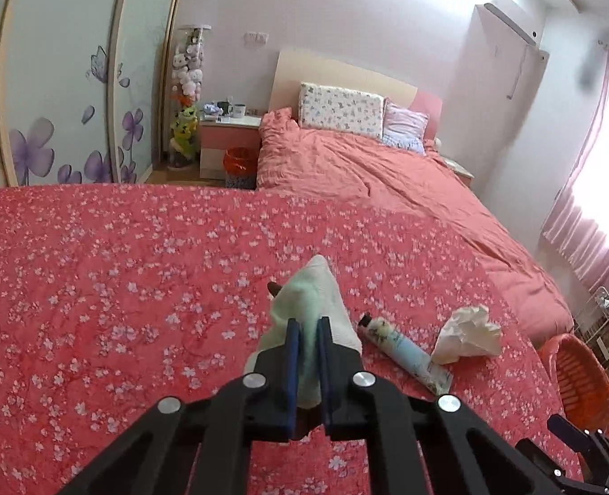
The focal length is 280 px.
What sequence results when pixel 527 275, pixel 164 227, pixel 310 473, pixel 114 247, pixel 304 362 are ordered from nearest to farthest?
pixel 304 362 < pixel 310 473 < pixel 114 247 < pixel 164 227 < pixel 527 275

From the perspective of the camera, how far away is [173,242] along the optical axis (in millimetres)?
302

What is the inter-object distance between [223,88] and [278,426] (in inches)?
88.40

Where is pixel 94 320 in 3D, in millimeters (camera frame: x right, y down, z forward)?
(-197, 64, 196)

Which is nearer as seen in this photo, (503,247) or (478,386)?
(478,386)

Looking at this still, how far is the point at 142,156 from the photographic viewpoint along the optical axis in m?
1.644

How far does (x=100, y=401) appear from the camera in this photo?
0.144 meters

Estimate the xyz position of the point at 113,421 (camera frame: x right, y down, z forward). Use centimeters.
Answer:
(-14.2, 12.5, 13.6)

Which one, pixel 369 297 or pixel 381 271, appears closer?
pixel 369 297

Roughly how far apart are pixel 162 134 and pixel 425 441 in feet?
7.757

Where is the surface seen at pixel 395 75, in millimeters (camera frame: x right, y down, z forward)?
(747, -1451, 1899)

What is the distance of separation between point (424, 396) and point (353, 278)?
15.8 centimetres

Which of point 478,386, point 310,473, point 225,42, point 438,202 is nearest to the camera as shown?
point 310,473

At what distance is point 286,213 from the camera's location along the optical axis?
0.400m

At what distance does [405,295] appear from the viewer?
0.315 m

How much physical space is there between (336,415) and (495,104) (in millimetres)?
3212

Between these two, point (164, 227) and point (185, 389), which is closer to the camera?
point (185, 389)

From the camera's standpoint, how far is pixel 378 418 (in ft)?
0.195

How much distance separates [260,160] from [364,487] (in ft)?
4.607

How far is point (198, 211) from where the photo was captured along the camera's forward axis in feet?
1.185

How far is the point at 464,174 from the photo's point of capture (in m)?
2.194

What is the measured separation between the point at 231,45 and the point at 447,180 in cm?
183.7

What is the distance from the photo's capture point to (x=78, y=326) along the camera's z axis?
0.606 feet
